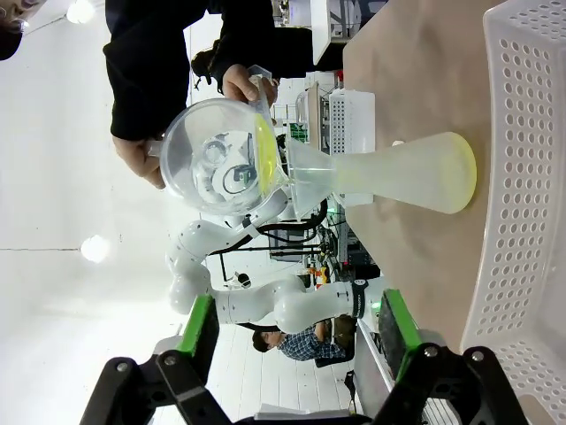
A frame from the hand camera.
Pixel (370, 114) and pixel (57, 224): which is further from the camera? Answer: pixel (57, 224)
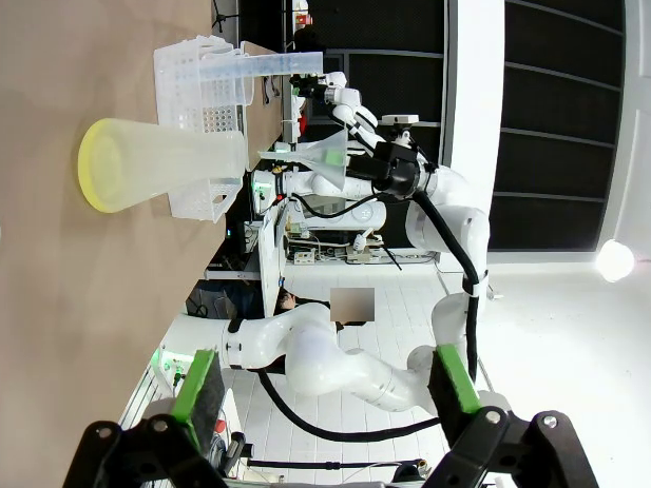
Pixel (528, 101) and pixel (30, 251): which is further from the camera? Answer: pixel (528, 101)
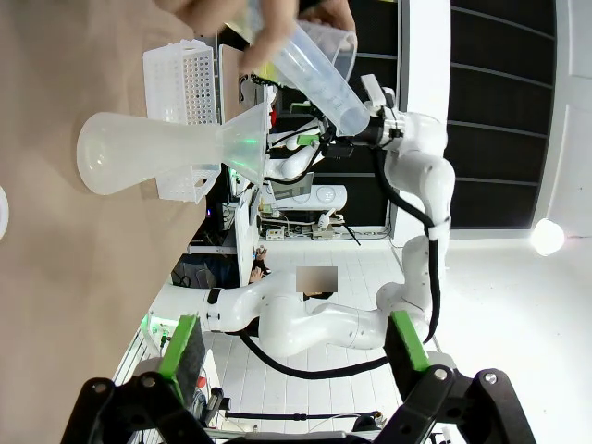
Pixel (536, 400) and pixel (407, 423): which is further from the camera? Answer: pixel (536, 400)
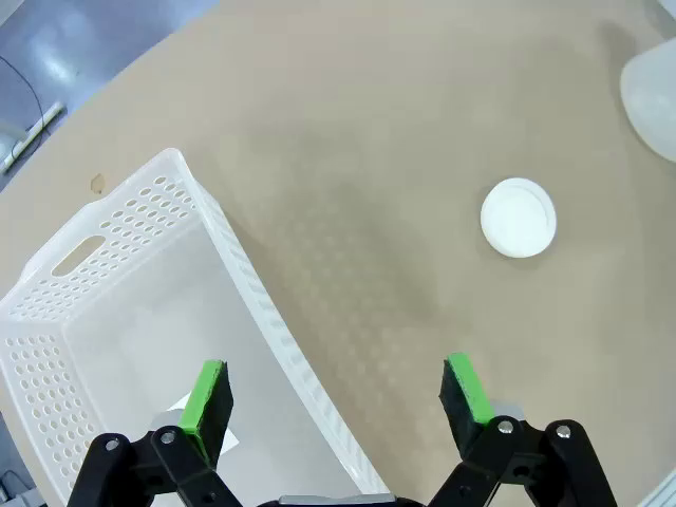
Pixel (102, 177) and pixel (225, 395): which is further from the camera? Answer: pixel (102, 177)
